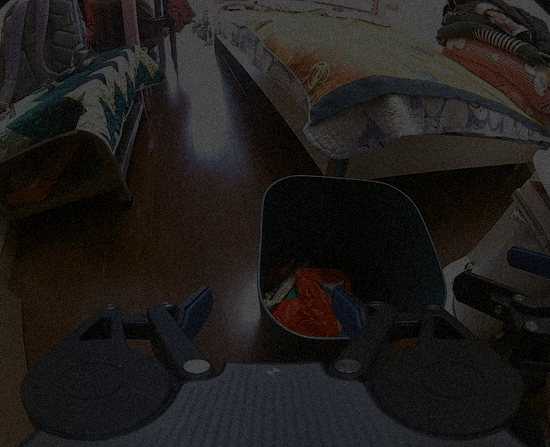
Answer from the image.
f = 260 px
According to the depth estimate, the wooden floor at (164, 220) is 65 cm from the camera.
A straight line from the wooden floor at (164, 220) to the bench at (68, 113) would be 38 cm long.
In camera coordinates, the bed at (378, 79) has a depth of 38 cm.
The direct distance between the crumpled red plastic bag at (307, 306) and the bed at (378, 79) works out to 40 cm.
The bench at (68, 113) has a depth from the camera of 38 cm.
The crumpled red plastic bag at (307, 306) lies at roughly 37 cm from the camera.
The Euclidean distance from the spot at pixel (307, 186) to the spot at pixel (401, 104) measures 24 cm.
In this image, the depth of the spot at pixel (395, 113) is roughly 38 cm.
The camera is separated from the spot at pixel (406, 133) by 38 cm.
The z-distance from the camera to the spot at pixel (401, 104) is 38 cm.
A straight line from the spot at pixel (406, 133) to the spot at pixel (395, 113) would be 4 cm long.
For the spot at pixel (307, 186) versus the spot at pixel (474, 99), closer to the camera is the spot at pixel (307, 186).
